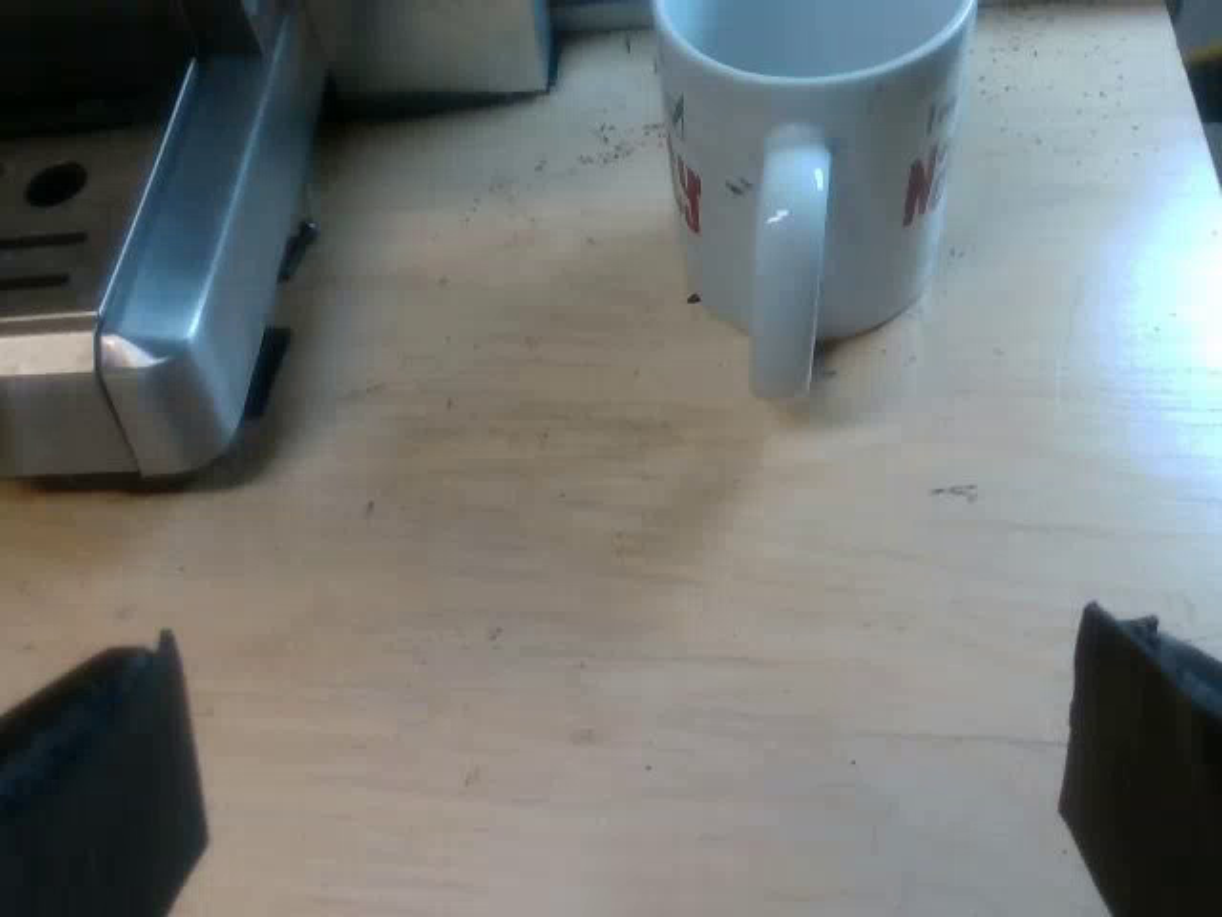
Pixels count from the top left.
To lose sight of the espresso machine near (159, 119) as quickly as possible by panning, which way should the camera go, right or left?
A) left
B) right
B
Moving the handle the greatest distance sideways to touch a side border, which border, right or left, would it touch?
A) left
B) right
A
